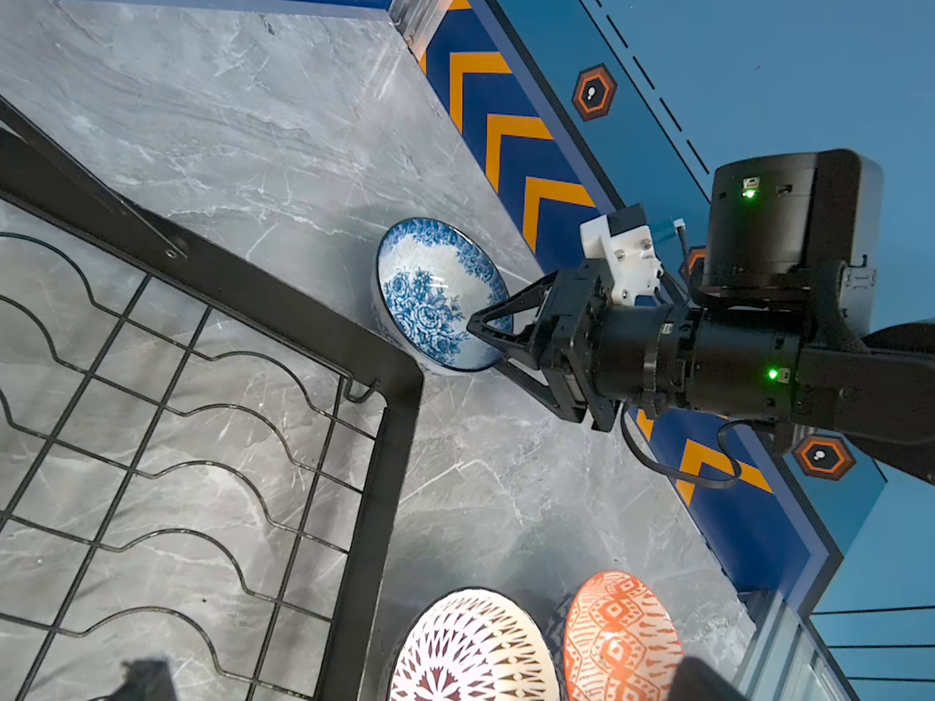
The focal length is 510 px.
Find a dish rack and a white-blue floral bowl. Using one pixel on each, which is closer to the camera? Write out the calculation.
Dish rack: pixel (62, 452), depth ~ 25.6 cm
White-blue floral bowl: pixel (437, 279), depth ~ 41.9 cm
Compare the depths: 25.6 < 41.9
Closer to the camera: dish rack
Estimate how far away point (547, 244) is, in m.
0.600
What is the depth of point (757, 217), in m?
0.247
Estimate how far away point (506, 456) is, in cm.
41.8
